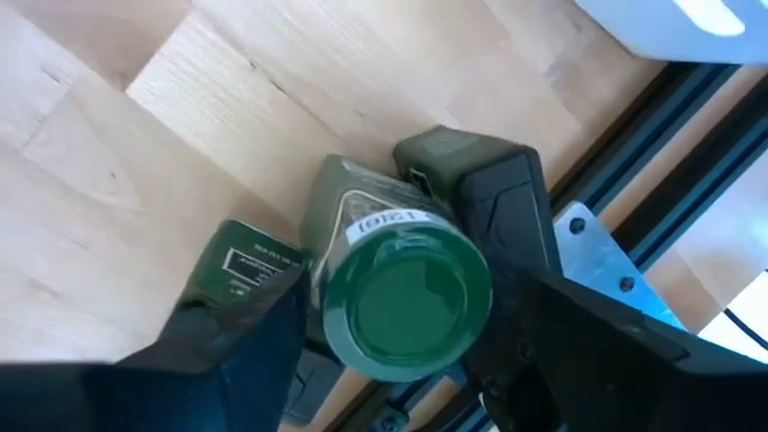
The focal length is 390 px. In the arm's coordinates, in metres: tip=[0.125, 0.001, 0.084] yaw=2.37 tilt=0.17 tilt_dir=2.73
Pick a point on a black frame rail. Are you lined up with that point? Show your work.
Black frame rail: at (654, 210)
Where the gripper would land: (419, 279)
Error right in the picture: about 0.162 m
Error up in the picture: about -0.015 m (as if seen from straight overhead; perspective puts the point's pixel above the landing spot)
Picture right, in the arm's axes = (cos(yaw), sin(yaw)) = (cos(2.37), sin(2.37)) = (-0.717, 0.697)
Picture up, in the arm's axes = (-sin(yaw), cos(yaw)) = (-0.697, -0.717)
Move = error right * picture right + error up * picture up = 0.162 * (-0.717, 0.697) + (-0.015) * (-0.697, -0.717) = (-0.106, 0.124) m
Target = tip + move = (0.125, 0.001) + (-0.106, 0.124) = (0.019, 0.125) m
Distance to move = sqrt((-0.106)^2 + 0.124^2) = 0.163 m
Lined up (within 0.02 m)? 0.163 >= 0.02, so no
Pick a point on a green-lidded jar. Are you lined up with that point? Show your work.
Green-lidded jar: at (408, 299)
Where the gripper would land: (419, 279)
Error right in the picture: about -0.006 m
Error up in the picture: about 0.002 m
Picture right, in the arm's axes = (cos(yaw), sin(yaw)) = (cos(2.37), sin(2.37)) = (-0.717, 0.697)
Picture up, in the arm's axes = (-sin(yaw), cos(yaw)) = (-0.697, -0.717)
Move = error right * picture right + error up * picture up = -0.006 * (-0.717, 0.697) + 0.002 * (-0.697, -0.717) = (0.003, -0.006) m
Target = tip + move = (0.125, 0.001) + (0.003, -0.006) = (0.128, -0.005) m
Distance to move = sqrt(0.003^2 + (-0.006)^2) = 0.007 m
Lined up (within 0.02 m)? 0.007 < 0.02, so yes
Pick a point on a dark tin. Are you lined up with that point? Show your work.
Dark tin: at (246, 264)
Where the gripper would land: (419, 279)
Error right in the picture: about -0.058 m
Error up in the picture: about -0.018 m (as if seen from straight overhead; perspective puts the point's pixel above the landing spot)
Picture right, in the arm's axes = (cos(yaw), sin(yaw)) = (cos(2.37), sin(2.37)) = (-0.717, 0.697)
Picture up, in the arm's axes = (-sin(yaw), cos(yaw)) = (-0.697, -0.717)
Move = error right * picture right + error up * picture up = -0.058 * (-0.717, 0.697) + (-0.018) * (-0.697, -0.717) = (0.054, -0.028) m
Target = tip + move = (0.125, 0.001) + (0.054, -0.028) = (0.179, -0.027) m
Distance to move = sqrt(0.054^2 + (-0.028)^2) = 0.061 m
Lined up (within 0.02 m)? 0.061 >= 0.02, so no
